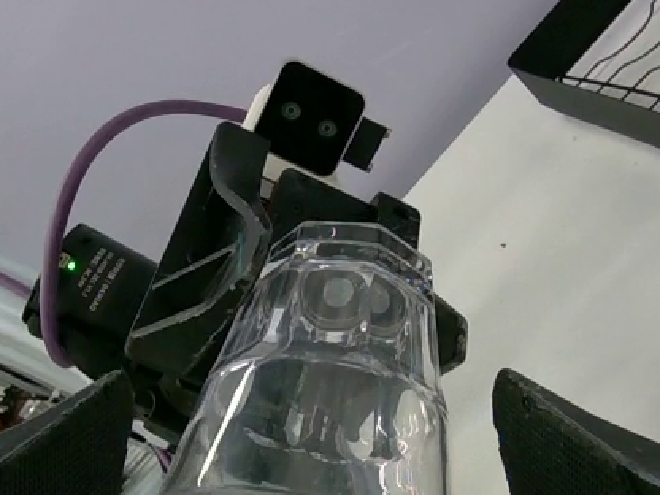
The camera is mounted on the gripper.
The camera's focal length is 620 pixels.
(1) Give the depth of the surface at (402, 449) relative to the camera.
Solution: 112 millimetres
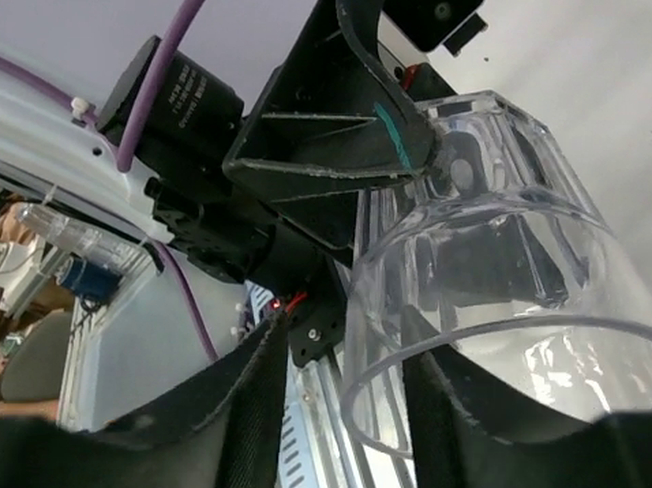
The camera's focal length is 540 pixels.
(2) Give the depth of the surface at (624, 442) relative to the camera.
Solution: 33 millimetres
